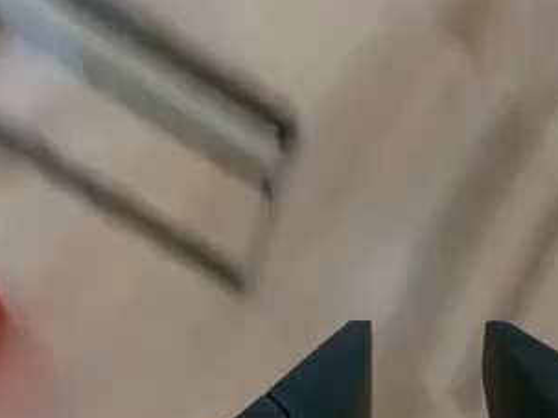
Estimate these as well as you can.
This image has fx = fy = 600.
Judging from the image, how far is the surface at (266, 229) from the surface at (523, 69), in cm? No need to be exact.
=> 25 cm
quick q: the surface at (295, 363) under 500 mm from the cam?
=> yes
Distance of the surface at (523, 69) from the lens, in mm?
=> 463 mm
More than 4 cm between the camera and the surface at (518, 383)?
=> yes
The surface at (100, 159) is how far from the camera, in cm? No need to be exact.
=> 39 cm
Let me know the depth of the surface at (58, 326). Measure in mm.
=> 346 mm
